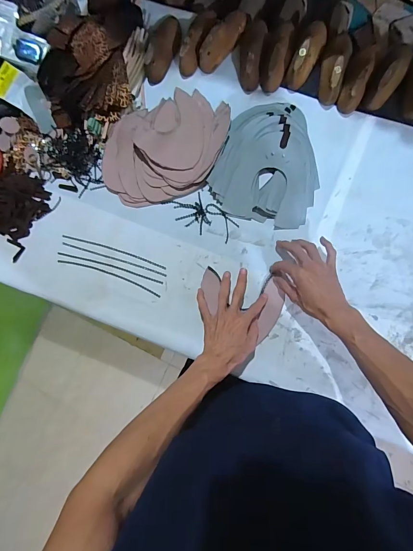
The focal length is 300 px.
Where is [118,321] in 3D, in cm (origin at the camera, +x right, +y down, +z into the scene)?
(-18.4, 9.7, 62.9)

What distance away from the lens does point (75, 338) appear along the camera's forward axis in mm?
1442

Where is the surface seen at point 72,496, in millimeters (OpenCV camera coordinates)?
(-136, 225, 307)

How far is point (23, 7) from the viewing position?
0.63 metres

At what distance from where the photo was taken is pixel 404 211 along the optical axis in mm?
583

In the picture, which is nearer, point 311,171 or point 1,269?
point 311,171

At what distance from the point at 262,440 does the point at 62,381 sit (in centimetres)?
139.0

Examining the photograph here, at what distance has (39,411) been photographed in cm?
149.9

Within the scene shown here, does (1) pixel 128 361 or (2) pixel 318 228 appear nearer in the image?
(2) pixel 318 228

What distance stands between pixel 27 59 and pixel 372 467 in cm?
94.9

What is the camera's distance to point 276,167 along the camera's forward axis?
1.860ft

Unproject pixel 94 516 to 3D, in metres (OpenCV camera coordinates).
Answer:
(-0.106, 0.227, 0.285)

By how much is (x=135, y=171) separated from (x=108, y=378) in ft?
3.76

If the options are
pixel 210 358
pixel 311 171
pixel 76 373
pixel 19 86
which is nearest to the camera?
pixel 210 358

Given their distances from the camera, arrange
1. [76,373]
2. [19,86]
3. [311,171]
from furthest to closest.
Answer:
1. [76,373]
2. [19,86]
3. [311,171]

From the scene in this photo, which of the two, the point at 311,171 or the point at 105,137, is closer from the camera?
the point at 311,171

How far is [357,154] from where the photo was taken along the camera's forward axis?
1.943 ft

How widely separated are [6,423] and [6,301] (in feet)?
2.03

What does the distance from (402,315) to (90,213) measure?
25.96 inches

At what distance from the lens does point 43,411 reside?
1497 millimetres

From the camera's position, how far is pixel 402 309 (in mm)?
571

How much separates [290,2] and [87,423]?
168.8 centimetres

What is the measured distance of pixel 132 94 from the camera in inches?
25.13
